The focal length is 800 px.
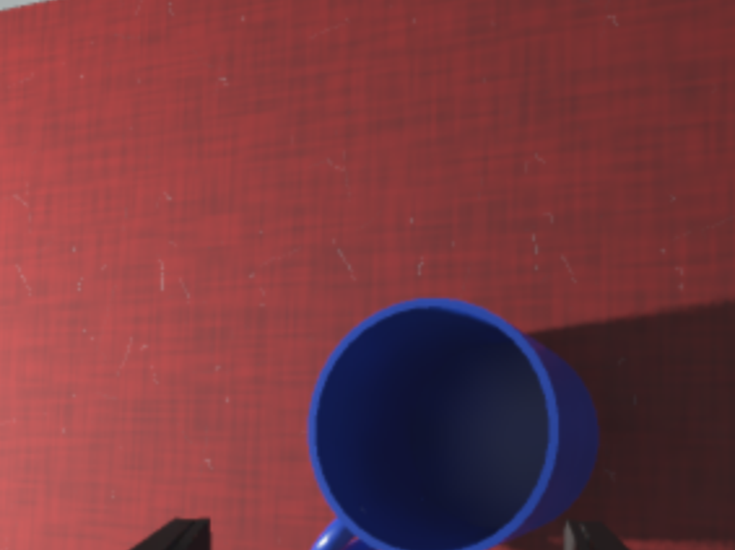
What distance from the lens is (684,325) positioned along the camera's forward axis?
1.091 ft

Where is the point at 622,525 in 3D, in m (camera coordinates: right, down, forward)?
(0.110, 0.108, 0.324)

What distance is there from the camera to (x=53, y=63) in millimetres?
510

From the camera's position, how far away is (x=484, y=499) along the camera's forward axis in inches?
13.65

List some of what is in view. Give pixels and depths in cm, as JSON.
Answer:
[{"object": "mug", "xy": [442, 437], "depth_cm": 36.1}]

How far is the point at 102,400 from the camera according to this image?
0.45m

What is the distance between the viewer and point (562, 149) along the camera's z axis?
37.2 cm

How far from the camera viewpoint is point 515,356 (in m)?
0.35

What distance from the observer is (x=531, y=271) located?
365 mm

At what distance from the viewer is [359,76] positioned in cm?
42.3

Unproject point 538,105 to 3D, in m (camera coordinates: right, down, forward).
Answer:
(0.081, -0.077, 0.381)
